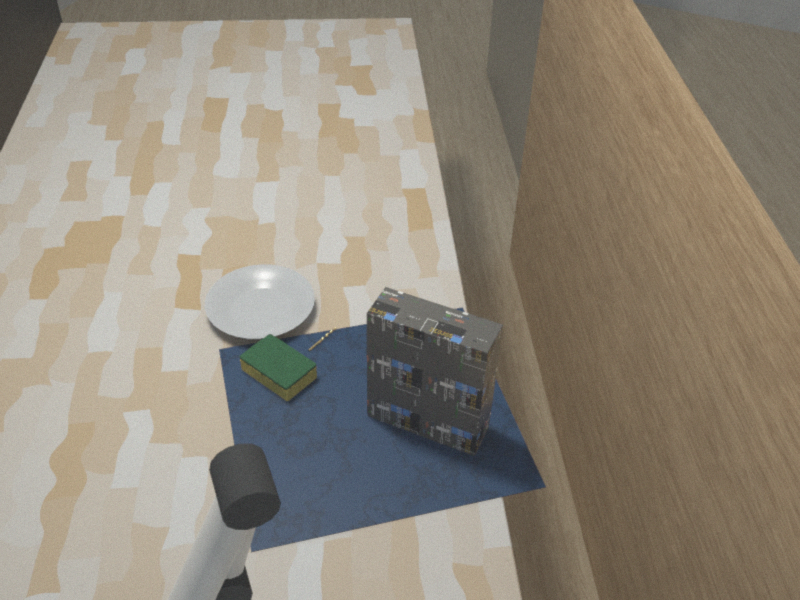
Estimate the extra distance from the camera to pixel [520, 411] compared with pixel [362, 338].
~98 centimetres
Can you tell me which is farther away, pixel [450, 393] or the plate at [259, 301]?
The plate at [259, 301]
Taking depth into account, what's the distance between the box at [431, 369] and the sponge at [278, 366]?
~28 centimetres
